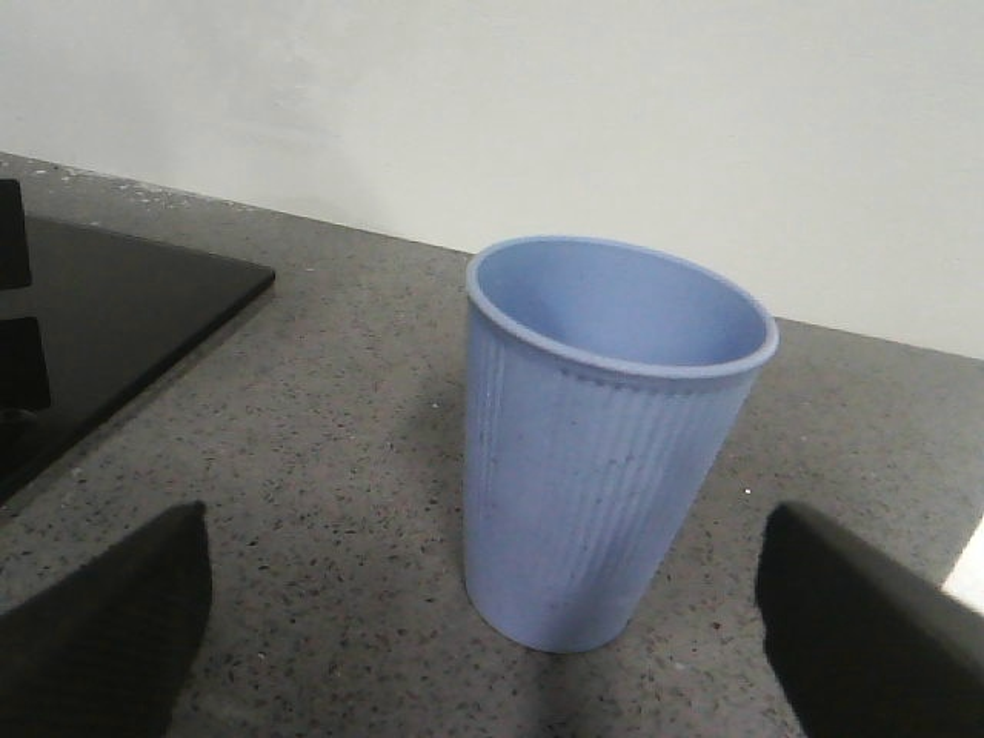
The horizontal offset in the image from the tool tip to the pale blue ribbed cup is twenty-four millimetres to the right.
